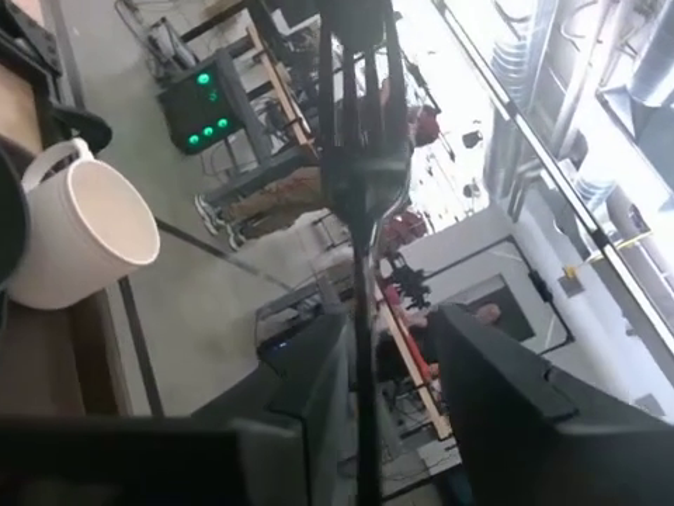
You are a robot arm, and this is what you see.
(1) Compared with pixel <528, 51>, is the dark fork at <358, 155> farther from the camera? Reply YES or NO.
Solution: NO
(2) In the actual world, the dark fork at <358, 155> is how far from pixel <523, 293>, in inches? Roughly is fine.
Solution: Estimated: 174 inches.
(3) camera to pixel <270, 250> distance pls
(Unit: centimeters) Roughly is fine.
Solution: About 422 centimeters from the camera.
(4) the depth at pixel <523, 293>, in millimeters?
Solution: It's 4176 millimeters away.
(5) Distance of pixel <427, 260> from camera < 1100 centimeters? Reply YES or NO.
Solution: YES
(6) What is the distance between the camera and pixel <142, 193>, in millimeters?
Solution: Pixel <142, 193> sits about 2514 millimeters away.
